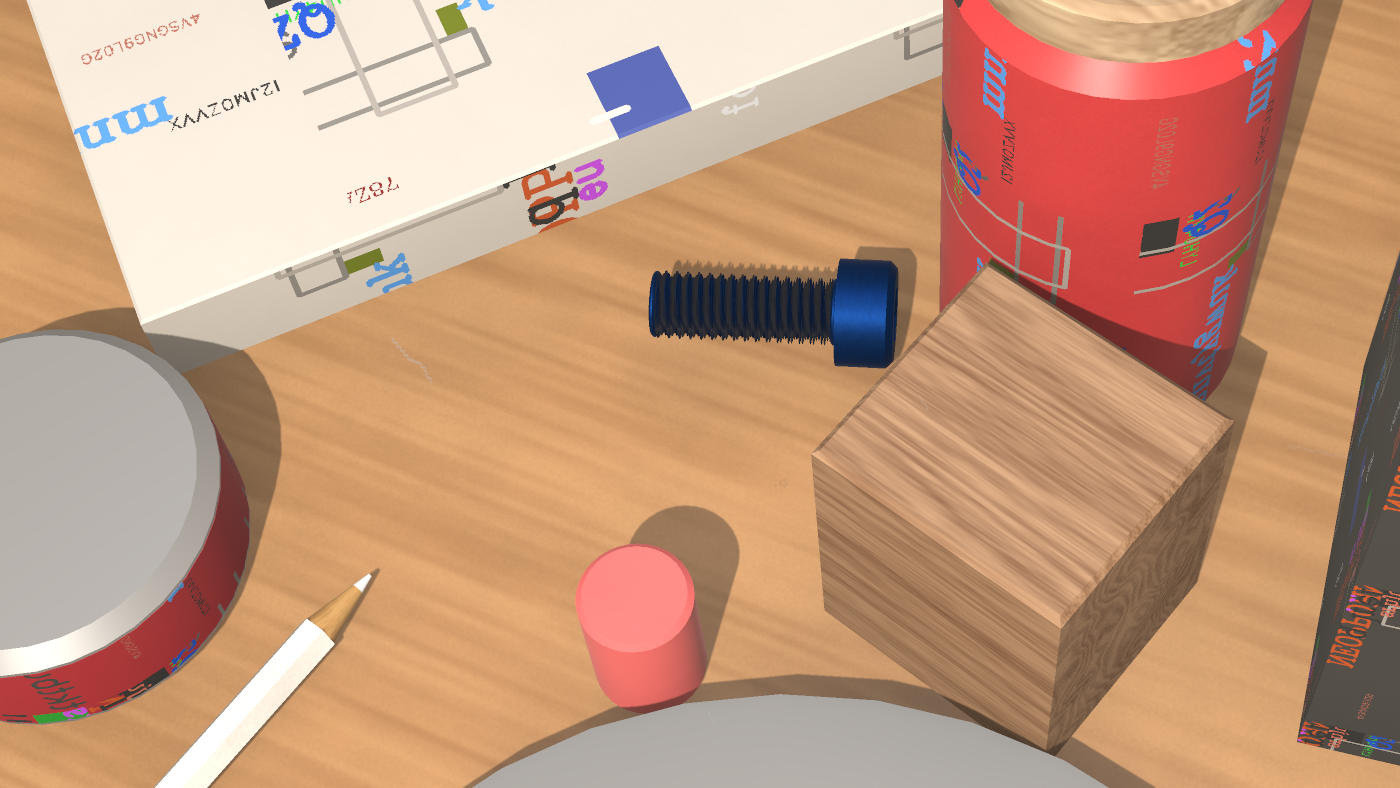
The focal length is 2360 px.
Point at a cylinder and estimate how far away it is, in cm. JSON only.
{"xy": [642, 627], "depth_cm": 48.1}
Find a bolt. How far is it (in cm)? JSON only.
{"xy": [787, 310], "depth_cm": 53.6}
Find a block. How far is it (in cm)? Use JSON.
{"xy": [1016, 509], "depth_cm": 44.3}
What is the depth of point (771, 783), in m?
0.486
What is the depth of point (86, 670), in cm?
49.8
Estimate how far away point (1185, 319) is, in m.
0.487
